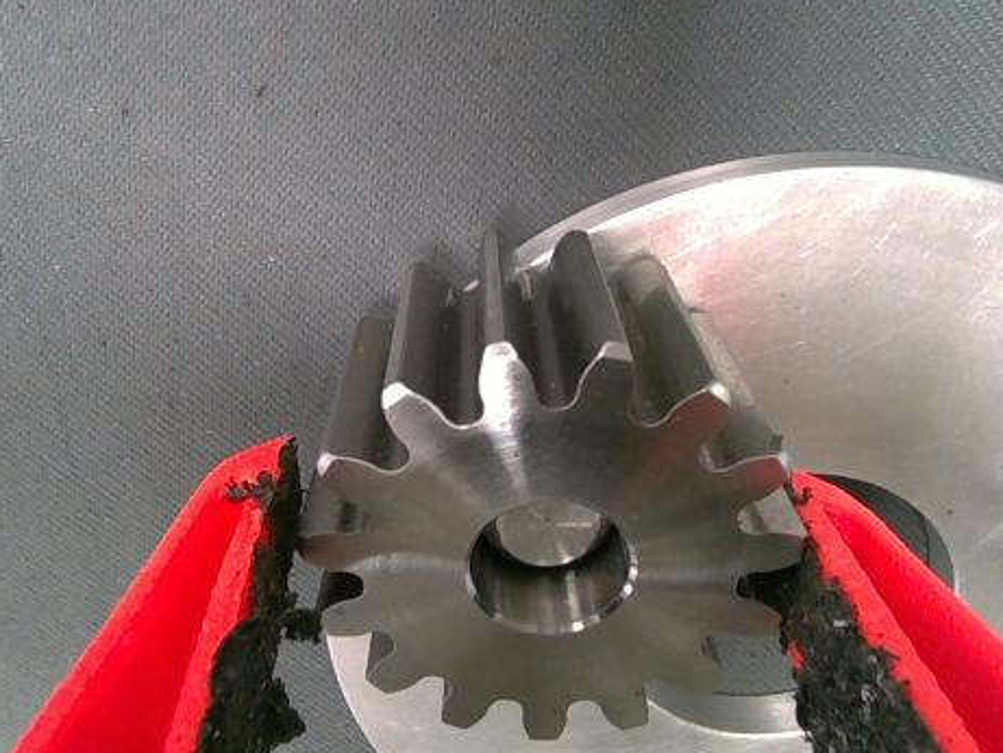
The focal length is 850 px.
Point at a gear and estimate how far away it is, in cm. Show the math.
Pixel: (547, 499)
Edge pixels: (332, 423), (792, 561)
Size in the image = √((792 − 332)² + (561 − 423)²) = 480 px
True size ≈ 4.6 cm
Depth = focal length × true size / size in the image = 850 × 4.6 / 480 = 8.1 cm
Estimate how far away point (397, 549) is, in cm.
8.1
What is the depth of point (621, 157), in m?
0.109
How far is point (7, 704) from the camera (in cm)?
15.0
